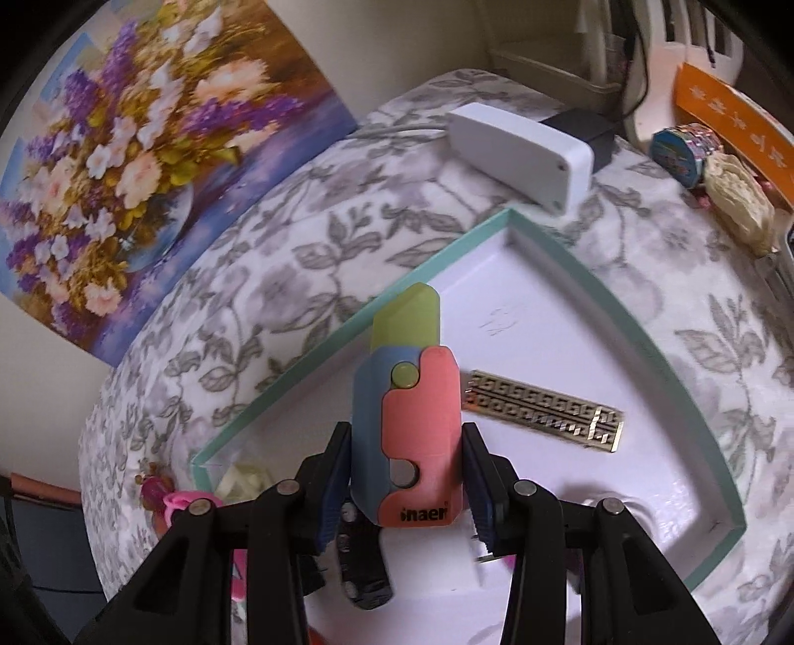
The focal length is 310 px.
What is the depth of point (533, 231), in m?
0.148
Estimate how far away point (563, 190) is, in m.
0.150
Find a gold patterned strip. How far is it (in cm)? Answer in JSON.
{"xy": [542, 410], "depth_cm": 12.8}
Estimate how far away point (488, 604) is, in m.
0.117
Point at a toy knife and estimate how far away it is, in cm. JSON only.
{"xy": [407, 417], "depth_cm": 10.6}
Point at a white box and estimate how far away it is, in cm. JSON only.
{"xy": [521, 148], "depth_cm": 15.2}
